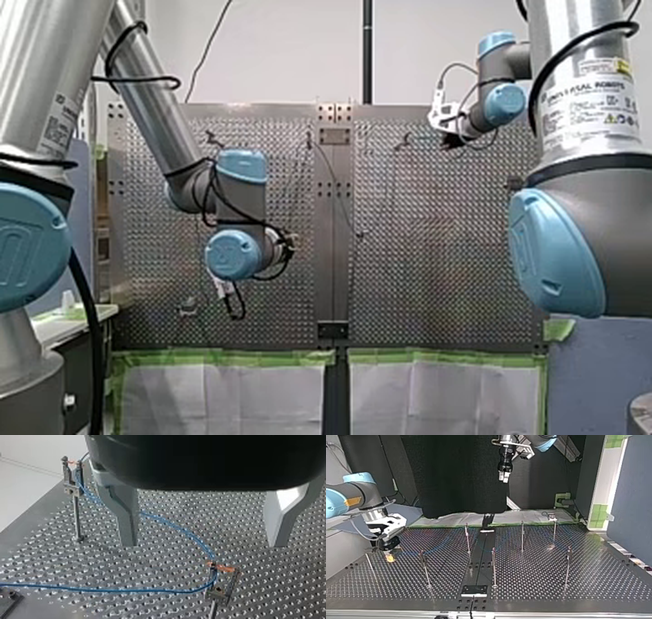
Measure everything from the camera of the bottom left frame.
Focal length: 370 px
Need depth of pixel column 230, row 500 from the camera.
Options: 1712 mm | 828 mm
828 mm
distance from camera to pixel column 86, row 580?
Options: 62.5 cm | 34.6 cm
62.5 cm
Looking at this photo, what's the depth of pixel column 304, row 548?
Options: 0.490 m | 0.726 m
0.726 m
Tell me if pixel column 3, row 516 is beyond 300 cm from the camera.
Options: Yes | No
No
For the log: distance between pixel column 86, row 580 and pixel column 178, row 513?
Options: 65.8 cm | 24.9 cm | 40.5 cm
24.9 cm
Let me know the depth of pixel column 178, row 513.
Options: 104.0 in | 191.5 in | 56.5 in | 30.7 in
30.7 in
